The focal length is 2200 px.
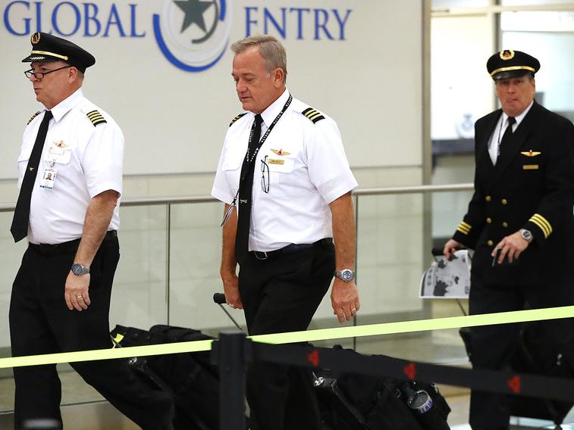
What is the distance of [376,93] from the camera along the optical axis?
14.0 meters

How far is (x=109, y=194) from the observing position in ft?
27.6

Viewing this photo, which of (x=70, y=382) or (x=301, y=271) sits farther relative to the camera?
(x=70, y=382)

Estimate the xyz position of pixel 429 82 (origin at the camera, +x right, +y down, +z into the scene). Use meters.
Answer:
(0.92, -0.86, 14.19)

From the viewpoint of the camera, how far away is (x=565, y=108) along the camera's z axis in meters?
18.6

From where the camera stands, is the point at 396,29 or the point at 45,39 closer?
the point at 45,39

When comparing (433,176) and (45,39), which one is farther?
(433,176)

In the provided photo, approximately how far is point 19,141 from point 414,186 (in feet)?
7.31

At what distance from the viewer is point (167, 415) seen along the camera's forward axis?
908cm

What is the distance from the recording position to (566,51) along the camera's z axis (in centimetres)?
1838

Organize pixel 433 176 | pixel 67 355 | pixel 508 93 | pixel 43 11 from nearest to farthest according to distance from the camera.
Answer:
pixel 67 355 → pixel 508 93 → pixel 43 11 → pixel 433 176

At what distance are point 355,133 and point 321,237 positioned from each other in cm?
567

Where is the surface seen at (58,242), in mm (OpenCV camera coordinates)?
(-881, 107, 8471)

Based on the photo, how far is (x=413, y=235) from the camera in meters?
13.6

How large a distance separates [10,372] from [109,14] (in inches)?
103

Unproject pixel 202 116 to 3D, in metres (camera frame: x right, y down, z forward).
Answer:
(-0.50, -0.58, 13.06)

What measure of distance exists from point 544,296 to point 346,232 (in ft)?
6.93

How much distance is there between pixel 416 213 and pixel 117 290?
2626 mm

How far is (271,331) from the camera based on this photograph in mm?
8064

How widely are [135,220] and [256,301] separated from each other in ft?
9.53

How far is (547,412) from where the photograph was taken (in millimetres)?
10898

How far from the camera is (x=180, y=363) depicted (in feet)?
31.7

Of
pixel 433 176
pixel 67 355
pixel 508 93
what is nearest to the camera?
pixel 67 355
